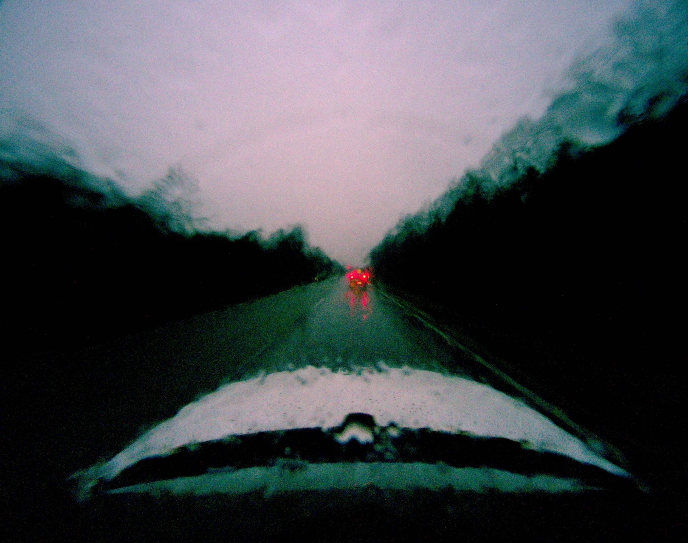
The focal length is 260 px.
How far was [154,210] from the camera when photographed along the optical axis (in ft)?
44.1

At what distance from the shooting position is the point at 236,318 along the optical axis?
889 cm

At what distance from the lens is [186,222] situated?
19.0 m

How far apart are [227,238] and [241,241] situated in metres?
3.18

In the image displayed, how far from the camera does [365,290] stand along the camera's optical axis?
77.0 feet

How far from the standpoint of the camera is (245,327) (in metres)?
7.41

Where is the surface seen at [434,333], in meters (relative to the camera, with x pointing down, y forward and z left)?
(1.59, 6.54, -2.18)

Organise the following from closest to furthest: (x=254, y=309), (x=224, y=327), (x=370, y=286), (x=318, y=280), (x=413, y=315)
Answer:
1. (x=224, y=327)
2. (x=413, y=315)
3. (x=254, y=309)
4. (x=370, y=286)
5. (x=318, y=280)

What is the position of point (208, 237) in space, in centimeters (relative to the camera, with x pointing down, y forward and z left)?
(-261, 2098, 1141)

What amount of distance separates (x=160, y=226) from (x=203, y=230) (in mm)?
6974

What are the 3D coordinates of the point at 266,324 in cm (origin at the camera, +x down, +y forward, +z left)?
(159, 767, 246)

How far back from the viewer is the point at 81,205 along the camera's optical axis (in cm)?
987

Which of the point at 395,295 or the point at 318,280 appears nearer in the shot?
the point at 395,295

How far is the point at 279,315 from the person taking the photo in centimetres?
914

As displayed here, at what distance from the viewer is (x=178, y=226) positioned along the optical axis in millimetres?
15850

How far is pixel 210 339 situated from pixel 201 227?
1717 centimetres

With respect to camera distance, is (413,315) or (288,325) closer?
(288,325)

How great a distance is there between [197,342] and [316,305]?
621 cm

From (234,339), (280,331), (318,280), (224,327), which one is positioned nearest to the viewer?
(234,339)

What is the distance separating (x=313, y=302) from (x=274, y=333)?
612 centimetres

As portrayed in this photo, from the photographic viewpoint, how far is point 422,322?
767 cm

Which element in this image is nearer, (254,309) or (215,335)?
(215,335)

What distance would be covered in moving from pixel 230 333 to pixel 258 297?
31.2 feet
